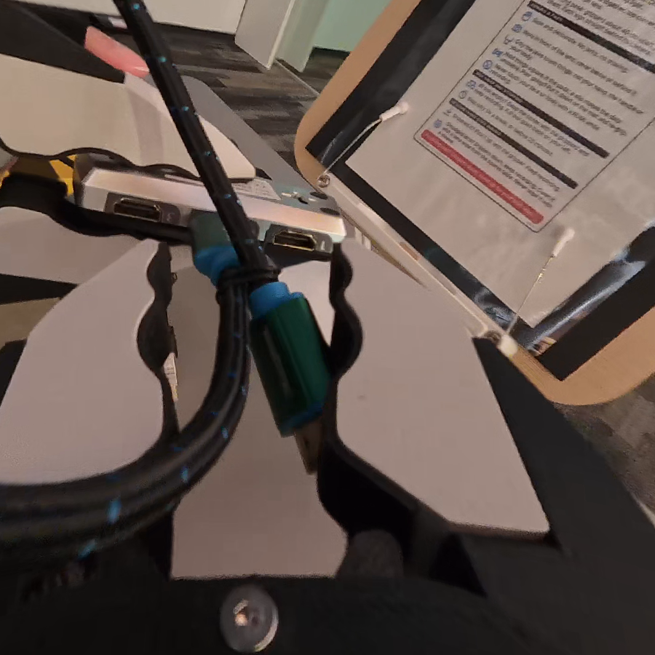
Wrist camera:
Query: Could you estimate how far the spot at pixel <202, 150> is from the camera? Measure in cm. Round it. Spell it out.
Result: twelve centimetres
Query: What's the distance to the spot at pixel <131, 536> from the camera position? Measure in cm. Round it. Spell it out.
Result: seven centimetres
Query: Checking: how far is the spot at pixel <19, 400> from my camera right now? Measure in cm. Round it. Spell it out.
Result: eight centimetres
Query: Depth to the spot at pixel <199, 543>, please. Measure in cm. Round it. Spell it out.
Result: thirty-three centimetres
